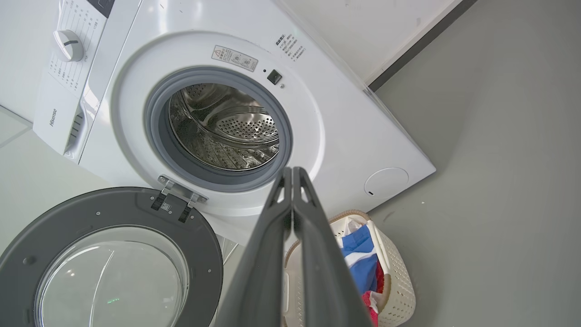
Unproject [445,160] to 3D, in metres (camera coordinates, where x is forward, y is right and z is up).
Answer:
(0.587, 0.418, 0.002)

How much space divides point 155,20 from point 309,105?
1.014ft

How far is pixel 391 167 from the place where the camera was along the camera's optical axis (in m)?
0.553

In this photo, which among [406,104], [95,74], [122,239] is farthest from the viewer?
[406,104]

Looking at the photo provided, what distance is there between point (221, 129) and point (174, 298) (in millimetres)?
605

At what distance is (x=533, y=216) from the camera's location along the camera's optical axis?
38.9 centimetres

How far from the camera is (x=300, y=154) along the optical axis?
1.796 feet

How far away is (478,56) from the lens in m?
0.677

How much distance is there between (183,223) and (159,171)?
151 mm

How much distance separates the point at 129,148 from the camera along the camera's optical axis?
545 mm

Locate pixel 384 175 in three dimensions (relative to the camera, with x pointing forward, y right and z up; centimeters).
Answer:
(56.8, 24.3, -3.6)

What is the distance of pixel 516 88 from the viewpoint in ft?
1.749

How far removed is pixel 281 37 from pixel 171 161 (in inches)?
16.05

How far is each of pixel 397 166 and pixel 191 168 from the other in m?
0.537

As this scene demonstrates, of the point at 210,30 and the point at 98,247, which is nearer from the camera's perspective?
the point at 210,30

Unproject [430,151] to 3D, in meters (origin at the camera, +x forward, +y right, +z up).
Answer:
(0.644, 0.410, 0.030)

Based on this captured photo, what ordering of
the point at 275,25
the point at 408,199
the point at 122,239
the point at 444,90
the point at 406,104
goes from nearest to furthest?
the point at 275,25 < the point at 122,239 < the point at 408,199 < the point at 444,90 < the point at 406,104

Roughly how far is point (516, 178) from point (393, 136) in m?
0.260

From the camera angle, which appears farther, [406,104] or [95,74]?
[406,104]

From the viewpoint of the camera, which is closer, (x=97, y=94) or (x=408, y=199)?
(x=97, y=94)

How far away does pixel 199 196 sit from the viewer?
2.117 ft

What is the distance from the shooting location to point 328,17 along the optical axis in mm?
867

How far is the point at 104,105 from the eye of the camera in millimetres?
464
